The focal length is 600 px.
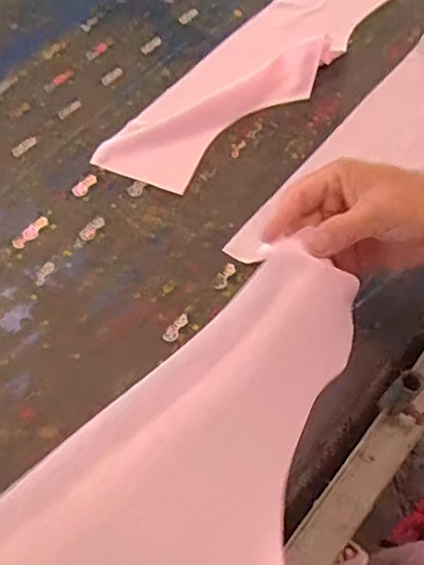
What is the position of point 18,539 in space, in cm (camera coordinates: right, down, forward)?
(-12.7, 16.9, 37.5)

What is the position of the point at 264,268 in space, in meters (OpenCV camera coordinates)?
(0.038, -0.009, 0.441)

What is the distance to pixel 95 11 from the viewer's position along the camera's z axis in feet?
2.799

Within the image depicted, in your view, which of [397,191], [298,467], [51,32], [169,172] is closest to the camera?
[397,191]

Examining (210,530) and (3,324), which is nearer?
(210,530)

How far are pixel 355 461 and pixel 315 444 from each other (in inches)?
2.19

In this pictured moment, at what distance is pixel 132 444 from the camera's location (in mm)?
402

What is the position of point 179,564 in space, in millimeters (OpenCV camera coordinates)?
(-22, 198, 401)

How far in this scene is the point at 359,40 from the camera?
0.794m

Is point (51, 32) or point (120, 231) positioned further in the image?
point (51, 32)

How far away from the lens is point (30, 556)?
0.376 metres

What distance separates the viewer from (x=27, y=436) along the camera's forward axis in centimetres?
52.7

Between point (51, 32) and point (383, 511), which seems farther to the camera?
point (383, 511)

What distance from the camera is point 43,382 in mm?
557

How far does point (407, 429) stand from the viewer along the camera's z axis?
0.538 m

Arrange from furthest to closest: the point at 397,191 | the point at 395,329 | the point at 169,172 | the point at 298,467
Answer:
the point at 169,172 > the point at 395,329 > the point at 298,467 > the point at 397,191

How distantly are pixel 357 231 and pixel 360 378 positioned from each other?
8.28 inches

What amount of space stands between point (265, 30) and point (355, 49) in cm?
12.0

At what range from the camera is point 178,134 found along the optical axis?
2.375ft

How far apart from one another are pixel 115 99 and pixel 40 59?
0.131 meters

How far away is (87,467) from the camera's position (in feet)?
1.287

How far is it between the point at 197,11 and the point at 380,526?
3.659 ft

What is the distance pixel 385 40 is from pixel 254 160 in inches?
10.36
